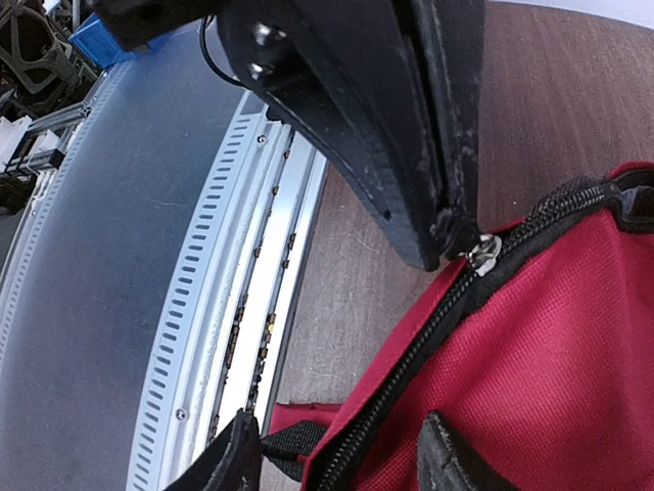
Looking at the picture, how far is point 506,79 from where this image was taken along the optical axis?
1.007 feet

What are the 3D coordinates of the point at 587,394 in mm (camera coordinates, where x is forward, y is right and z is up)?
(78, 77, -46)

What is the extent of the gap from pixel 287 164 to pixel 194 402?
9.22 inches

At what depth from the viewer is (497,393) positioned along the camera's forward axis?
0.086 m

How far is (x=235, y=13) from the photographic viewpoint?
7.1cm

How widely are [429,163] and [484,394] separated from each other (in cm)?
6.8

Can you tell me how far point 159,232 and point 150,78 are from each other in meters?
0.330

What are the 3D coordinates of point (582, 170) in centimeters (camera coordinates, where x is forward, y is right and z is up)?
(24.9, 22.5, 6.5)

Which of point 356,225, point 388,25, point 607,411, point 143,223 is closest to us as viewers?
point 388,25

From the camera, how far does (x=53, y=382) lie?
0.300 m

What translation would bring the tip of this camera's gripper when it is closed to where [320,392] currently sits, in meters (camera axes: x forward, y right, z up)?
(0.147, -0.010, -0.055)

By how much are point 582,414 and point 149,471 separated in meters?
0.329

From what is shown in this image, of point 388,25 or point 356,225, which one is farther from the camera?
point 356,225

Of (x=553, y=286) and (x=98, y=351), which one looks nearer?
(x=553, y=286)

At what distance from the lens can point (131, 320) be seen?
0.992 ft

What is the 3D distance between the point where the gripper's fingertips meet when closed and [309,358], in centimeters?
16.3

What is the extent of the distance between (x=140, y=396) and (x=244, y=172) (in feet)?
0.794

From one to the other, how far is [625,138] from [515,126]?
4.89 inches

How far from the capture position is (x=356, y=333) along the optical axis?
0.250 m

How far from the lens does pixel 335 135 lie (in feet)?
0.290

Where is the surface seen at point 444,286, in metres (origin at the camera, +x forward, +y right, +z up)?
(0.086, 0.029, -0.011)

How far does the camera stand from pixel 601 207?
81mm

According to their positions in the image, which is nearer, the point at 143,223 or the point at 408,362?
the point at 408,362

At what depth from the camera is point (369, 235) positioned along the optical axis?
0.278 metres

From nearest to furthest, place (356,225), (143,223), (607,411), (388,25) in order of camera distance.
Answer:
(388,25)
(607,411)
(356,225)
(143,223)

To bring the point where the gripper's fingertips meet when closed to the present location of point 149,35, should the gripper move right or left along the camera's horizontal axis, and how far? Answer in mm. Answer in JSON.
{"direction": "left", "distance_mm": 47}

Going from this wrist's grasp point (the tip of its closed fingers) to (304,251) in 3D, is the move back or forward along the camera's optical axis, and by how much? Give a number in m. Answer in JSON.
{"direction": "forward", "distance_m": 0.195}
